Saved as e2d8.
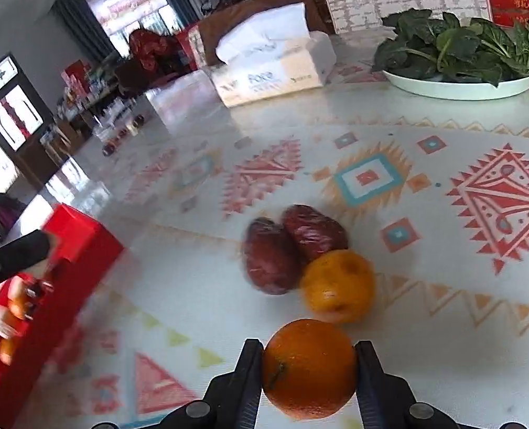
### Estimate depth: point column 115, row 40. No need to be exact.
Seen from the camera, point column 115, row 40 lies at a depth of 495 centimetres.

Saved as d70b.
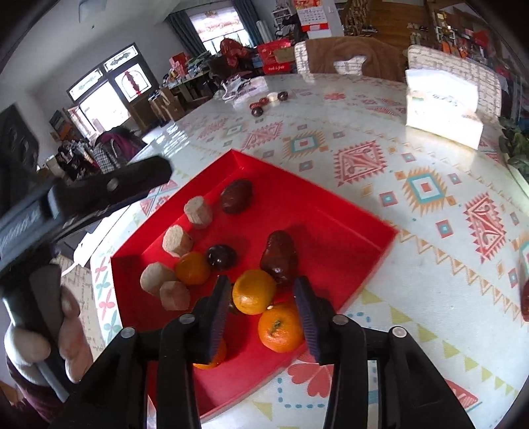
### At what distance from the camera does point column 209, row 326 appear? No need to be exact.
Along the camera's viewing axis, point column 209, row 326 is 7 centimetres out.

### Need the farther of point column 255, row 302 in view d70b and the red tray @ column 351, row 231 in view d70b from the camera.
Given point column 255, row 302 in view d70b and the red tray @ column 351, row 231 in view d70b, the farther one from the lens is the red tray @ column 351, row 231 in view d70b.

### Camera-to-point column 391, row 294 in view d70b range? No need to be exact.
Point column 391, row 294 in view d70b has a depth from the camera of 13 centimetres.

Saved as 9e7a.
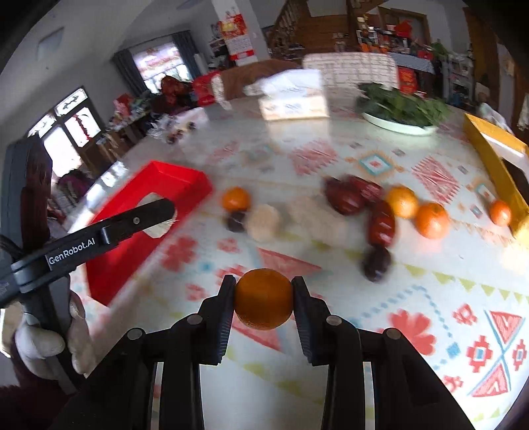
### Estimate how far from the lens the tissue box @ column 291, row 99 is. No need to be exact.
The scene depth at the tissue box @ column 291, row 99 is 35 centimetres.

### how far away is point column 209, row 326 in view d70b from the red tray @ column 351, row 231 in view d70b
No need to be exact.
Between the red tray @ column 351, row 231 in view d70b and point column 209, row 326 in view d70b, the distance is 15 centimetres.

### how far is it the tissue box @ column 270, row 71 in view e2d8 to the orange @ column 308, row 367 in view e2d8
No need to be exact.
The distance from the tissue box @ column 270, row 71 in view e2d8 to the orange @ column 308, row 367 in view e2d8 is 35 centimetres.

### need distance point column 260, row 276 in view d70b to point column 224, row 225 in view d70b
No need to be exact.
distance from point column 260, row 276 in view d70b to point column 224, row 225 in view d70b is roughly 11 centimetres

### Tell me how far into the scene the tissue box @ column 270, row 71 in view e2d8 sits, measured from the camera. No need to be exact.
From where the picture was taken, the tissue box @ column 270, row 71 in view e2d8 is about 36 centimetres away.

